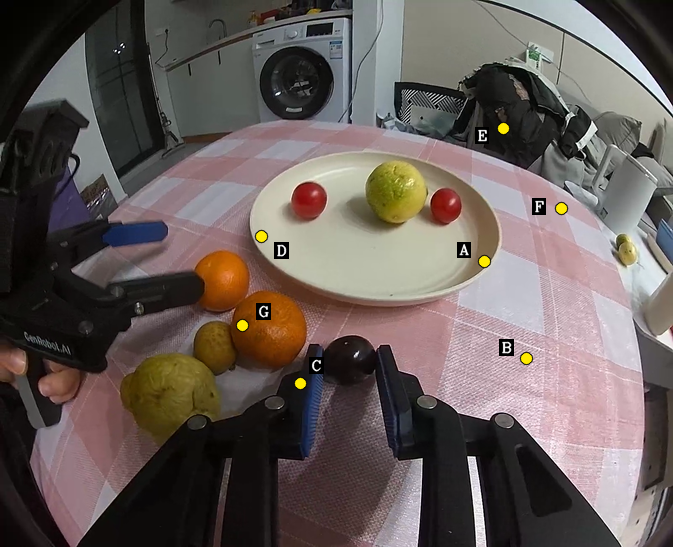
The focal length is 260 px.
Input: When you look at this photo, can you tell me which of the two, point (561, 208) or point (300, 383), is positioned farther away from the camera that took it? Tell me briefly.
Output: Point (561, 208), by depth.
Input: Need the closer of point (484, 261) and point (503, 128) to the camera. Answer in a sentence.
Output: The nearer one is point (484, 261).
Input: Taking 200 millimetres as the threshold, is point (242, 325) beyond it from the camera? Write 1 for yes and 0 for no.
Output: 0
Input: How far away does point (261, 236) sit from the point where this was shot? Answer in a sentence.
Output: It's 177 millimetres away.
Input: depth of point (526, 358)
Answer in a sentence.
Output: Point (526, 358) sits about 134 millimetres away.
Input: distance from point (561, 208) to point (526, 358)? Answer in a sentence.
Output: That's roughly 275 millimetres.
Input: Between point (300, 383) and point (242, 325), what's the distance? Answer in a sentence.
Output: They're about 48 millimetres apart.
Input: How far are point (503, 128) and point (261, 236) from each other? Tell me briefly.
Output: Somewhere around 1007 millimetres.
